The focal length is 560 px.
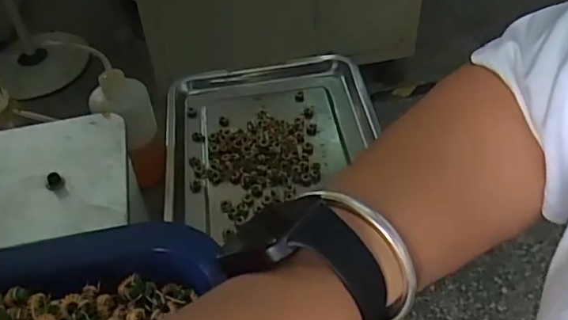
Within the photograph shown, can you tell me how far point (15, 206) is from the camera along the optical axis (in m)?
0.367

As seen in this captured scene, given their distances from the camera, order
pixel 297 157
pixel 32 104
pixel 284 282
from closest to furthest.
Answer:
pixel 284 282 → pixel 297 157 → pixel 32 104

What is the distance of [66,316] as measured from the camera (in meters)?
0.268

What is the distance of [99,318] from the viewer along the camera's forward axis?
0.901 ft

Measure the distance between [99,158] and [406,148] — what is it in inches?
8.77

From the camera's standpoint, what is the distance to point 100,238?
0.981ft

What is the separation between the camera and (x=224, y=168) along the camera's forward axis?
74.3 centimetres

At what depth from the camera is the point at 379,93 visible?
169.1 centimetres

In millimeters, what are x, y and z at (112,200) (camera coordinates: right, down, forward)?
(-115, 27, 368)

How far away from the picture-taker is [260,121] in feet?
2.627

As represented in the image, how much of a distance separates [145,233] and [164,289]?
31 mm

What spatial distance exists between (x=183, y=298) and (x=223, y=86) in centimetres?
61.8

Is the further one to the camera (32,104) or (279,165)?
(32,104)

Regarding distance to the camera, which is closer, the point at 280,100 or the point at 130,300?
the point at 130,300

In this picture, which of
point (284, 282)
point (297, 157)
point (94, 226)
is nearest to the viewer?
point (284, 282)

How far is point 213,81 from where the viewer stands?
0.883 meters

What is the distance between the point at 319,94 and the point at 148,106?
27.0 centimetres

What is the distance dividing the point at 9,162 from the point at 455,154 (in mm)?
309

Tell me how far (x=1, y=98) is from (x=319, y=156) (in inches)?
15.66

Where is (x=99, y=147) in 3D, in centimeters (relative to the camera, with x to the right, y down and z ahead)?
(-13.7, -0.9, 40.4)

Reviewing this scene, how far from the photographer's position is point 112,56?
90.01 inches

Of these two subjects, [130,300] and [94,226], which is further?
[94,226]

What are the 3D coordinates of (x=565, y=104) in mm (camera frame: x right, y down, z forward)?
(126, -25, 261)
